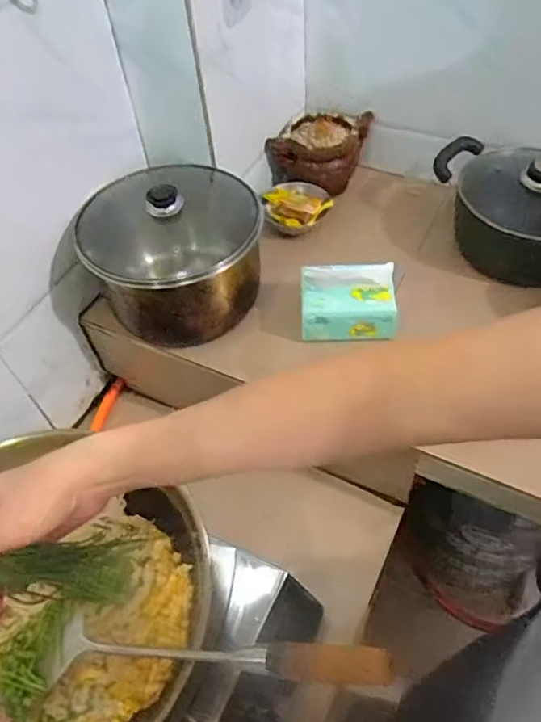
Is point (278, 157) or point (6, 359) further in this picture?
point (278, 157)

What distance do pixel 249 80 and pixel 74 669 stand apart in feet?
2.42

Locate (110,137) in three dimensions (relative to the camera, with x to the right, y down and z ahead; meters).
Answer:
(-0.203, -0.282, 0.711)

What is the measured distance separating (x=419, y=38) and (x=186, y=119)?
1.245 feet

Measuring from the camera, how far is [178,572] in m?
0.56

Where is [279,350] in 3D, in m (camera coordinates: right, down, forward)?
(0.012, -0.013, 0.735)

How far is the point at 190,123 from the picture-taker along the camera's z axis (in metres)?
0.73

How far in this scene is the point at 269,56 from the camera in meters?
0.80

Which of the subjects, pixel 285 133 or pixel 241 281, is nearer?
pixel 241 281

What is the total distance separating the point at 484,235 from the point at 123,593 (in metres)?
0.63

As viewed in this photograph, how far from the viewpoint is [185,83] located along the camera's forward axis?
0.69 metres

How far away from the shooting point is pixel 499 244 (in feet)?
2.51

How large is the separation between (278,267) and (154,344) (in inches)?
8.98

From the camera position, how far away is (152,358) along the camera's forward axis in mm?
790

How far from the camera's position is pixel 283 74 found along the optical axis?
0.86 metres

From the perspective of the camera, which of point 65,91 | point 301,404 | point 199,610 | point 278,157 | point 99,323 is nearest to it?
point 301,404

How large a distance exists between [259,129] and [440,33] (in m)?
0.29

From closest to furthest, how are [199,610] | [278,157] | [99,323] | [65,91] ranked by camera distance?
[199,610] < [65,91] < [99,323] < [278,157]

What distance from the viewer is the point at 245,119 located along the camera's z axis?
0.82m

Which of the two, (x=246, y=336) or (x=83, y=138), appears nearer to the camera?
(x=83, y=138)

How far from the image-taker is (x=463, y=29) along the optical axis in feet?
2.60

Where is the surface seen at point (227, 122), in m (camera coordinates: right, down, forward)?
(-0.061, -0.338, 0.796)

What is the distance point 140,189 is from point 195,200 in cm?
7.5
